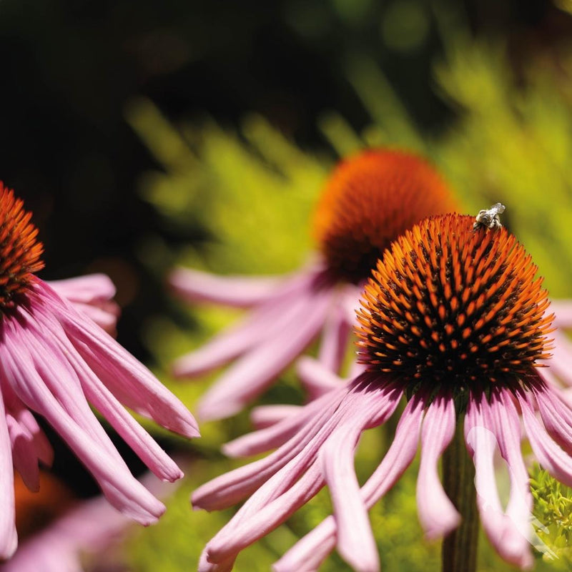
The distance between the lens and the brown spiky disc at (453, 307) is 9.3 inches.
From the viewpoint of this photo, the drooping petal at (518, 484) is 8.2 inches away.
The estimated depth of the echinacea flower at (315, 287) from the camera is 14.0 inches.
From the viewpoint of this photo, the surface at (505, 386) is 9.1 inches away.
